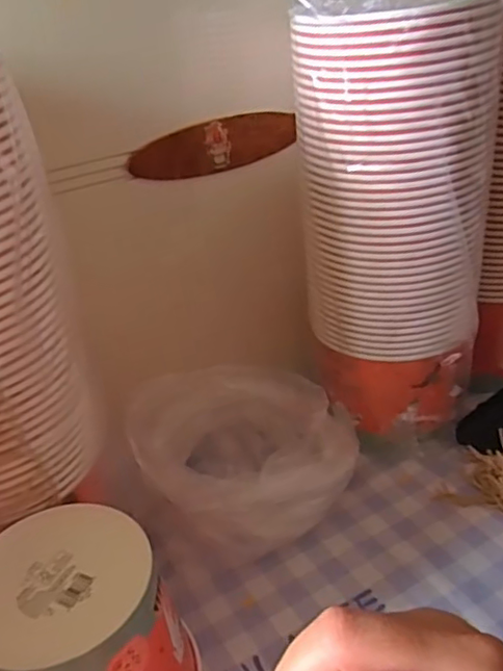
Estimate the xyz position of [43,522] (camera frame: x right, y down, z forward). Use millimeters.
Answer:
(-156, 140, 454)

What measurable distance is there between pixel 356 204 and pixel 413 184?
49 millimetres

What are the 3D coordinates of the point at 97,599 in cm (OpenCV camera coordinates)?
(-10.0, 17.1, 39.4)

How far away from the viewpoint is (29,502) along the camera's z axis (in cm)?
44.9

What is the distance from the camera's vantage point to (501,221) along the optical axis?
26.31 inches

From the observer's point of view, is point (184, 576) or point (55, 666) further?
point (184, 576)

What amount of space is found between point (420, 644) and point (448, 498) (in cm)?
46.3

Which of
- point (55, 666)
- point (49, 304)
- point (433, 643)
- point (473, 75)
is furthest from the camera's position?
point (473, 75)

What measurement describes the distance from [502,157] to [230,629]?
515 millimetres

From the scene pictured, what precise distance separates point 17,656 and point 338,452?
0.340 m

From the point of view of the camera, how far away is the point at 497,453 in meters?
0.644

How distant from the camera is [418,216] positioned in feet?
1.703

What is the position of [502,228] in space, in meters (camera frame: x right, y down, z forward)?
(0.267, -0.114, 0.671)

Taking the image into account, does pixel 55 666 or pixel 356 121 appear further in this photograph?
pixel 356 121

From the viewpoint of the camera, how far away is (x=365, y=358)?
2.007 ft

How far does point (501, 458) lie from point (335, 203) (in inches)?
12.45

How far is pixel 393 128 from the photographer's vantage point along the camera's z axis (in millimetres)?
483

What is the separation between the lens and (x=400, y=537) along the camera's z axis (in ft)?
1.918

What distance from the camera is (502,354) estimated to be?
0.741 meters

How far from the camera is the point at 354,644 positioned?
184 millimetres

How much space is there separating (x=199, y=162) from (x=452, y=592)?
45.3cm

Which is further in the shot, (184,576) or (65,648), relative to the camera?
(184,576)

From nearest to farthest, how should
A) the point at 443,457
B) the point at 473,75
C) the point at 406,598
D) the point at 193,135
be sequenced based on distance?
the point at 473,75, the point at 406,598, the point at 193,135, the point at 443,457
